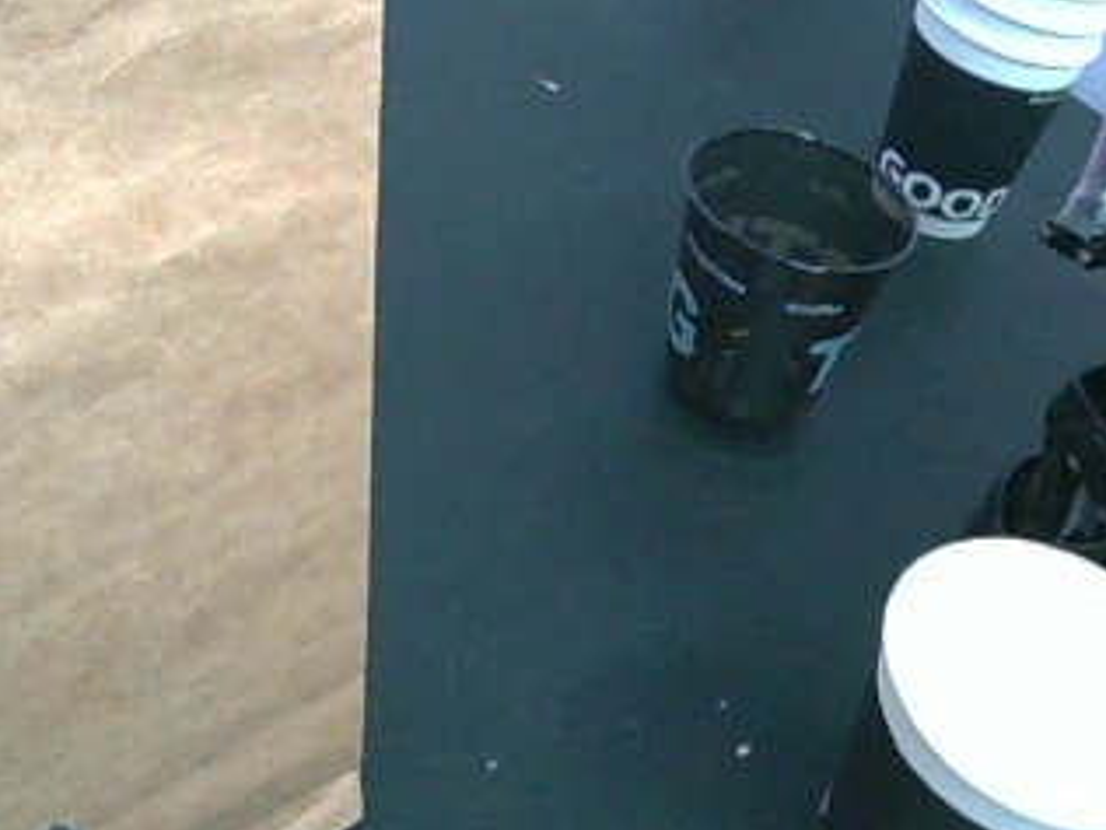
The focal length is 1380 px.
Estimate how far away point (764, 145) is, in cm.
52.9
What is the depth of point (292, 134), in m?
0.235
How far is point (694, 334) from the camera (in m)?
0.514
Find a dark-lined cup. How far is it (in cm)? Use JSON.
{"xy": [785, 271], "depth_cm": 47.2}
